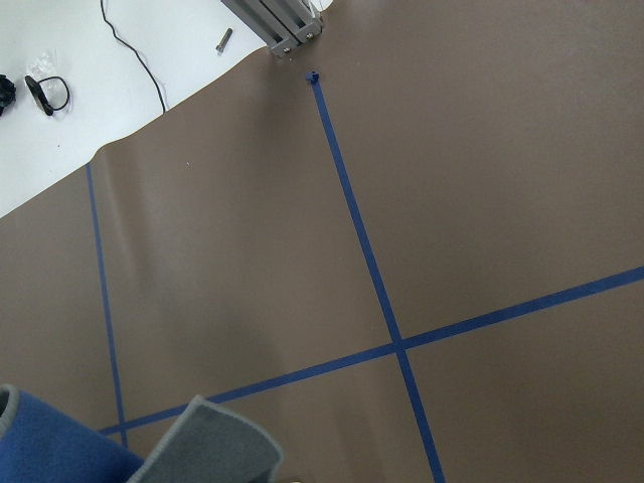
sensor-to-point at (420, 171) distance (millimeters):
479
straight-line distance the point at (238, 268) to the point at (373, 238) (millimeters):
177
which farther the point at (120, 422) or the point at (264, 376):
point at (120, 422)
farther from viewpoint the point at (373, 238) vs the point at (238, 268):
point at (238, 268)
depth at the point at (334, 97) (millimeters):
539
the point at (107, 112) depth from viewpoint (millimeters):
895
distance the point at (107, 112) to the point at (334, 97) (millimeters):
563
